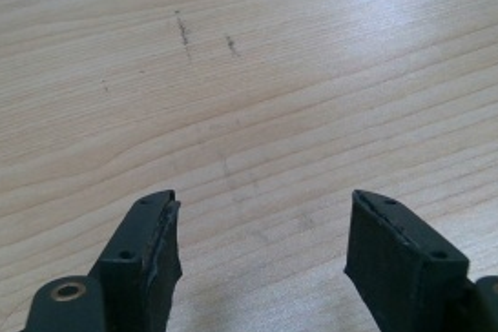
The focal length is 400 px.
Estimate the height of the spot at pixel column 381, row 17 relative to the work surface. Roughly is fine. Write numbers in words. Zero centimetres.
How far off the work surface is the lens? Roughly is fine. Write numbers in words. Thirteen centimetres.
